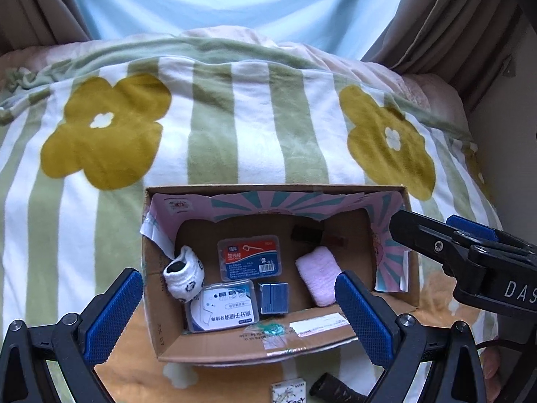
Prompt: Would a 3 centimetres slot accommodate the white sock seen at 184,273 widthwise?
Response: No.

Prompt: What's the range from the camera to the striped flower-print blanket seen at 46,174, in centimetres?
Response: I'd say 28 centimetres.

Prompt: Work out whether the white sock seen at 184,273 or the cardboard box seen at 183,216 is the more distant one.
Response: The farther one is the cardboard box.

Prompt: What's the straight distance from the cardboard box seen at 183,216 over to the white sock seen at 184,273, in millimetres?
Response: About 76 millimetres, straight-line.

